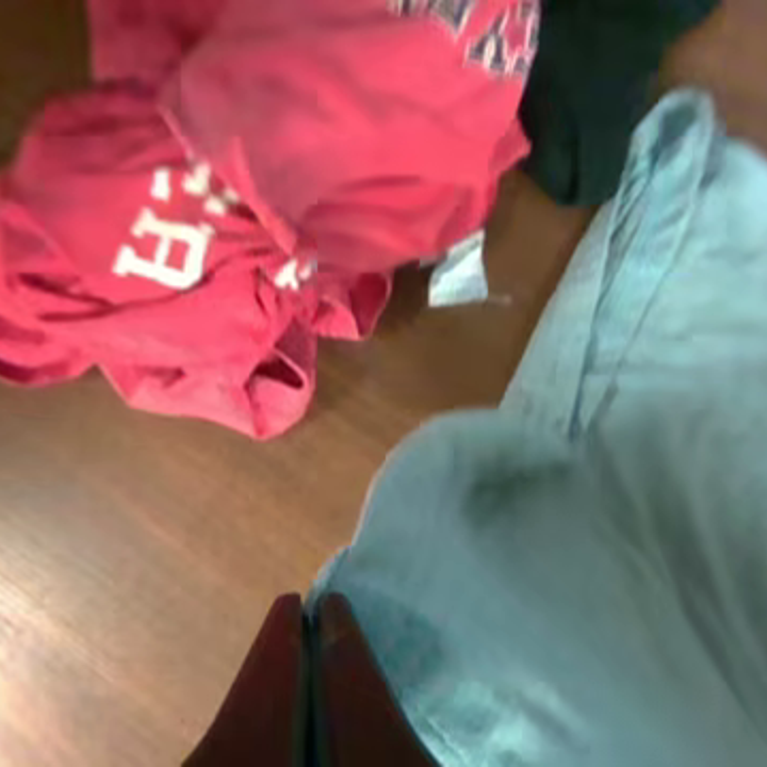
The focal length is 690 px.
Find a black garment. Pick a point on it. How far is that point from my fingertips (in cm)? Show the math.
Where the fingertips would meet: pixel (311, 630), depth: about 9.5 cm
Black garment: pixel (608, 39), depth: about 34.9 cm
Forward = object depth - fingertip depth = 34.9 - 9.5 = 25.4 cm
Right of the fingertips: about 14.8 cm
Down from the fingertips: about -21.0 cm
Distance = sqrt(forward^2 + right^2 + down^2) = sqrt(25.4^2 + 14.8^2 + (-21.0)^2) = 36.1 cm
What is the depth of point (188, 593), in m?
0.364
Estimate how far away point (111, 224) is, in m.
0.349
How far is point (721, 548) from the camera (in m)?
0.331
